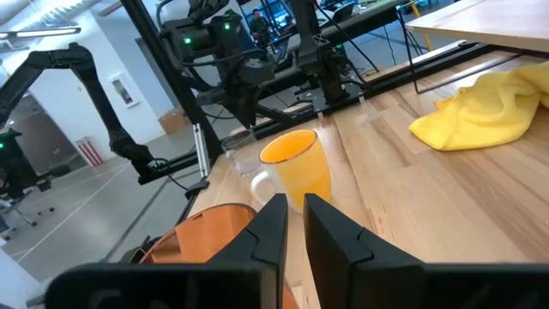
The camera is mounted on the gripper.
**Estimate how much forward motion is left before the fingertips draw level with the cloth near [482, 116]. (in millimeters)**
approx. 301 millimeters

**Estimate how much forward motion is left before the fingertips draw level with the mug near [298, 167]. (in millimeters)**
approx. 232 millimeters

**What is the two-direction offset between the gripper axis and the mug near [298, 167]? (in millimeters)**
right 23 millimeters and down 83 millimeters

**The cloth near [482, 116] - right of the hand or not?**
yes

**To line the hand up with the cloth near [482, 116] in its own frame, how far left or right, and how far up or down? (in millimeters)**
right 294 millimeters and down 31 millimeters

